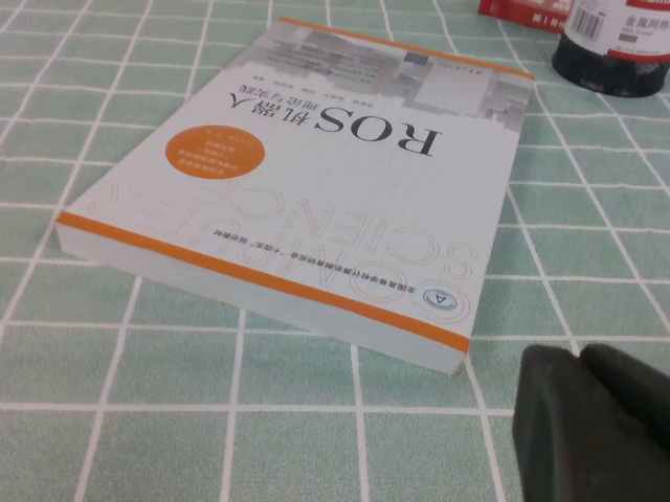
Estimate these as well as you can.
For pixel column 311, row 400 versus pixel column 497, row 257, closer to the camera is pixel column 311, row 400.
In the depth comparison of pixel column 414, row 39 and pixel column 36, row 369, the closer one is pixel column 36, row 369.
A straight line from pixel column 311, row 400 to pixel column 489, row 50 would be 372 millimeters long.
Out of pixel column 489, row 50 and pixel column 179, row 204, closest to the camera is pixel column 179, row 204.
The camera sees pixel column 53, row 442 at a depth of 232 millimeters.
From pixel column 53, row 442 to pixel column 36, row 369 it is 37 millimeters.
